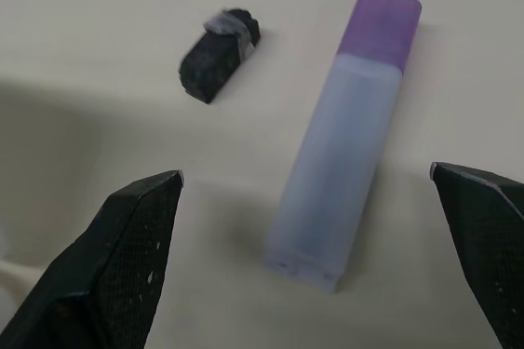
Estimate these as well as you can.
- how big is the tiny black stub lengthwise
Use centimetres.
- 4.3cm
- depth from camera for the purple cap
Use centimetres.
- 14.1cm
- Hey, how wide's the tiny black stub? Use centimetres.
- 1.9cm
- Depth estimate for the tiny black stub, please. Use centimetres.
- 14.4cm
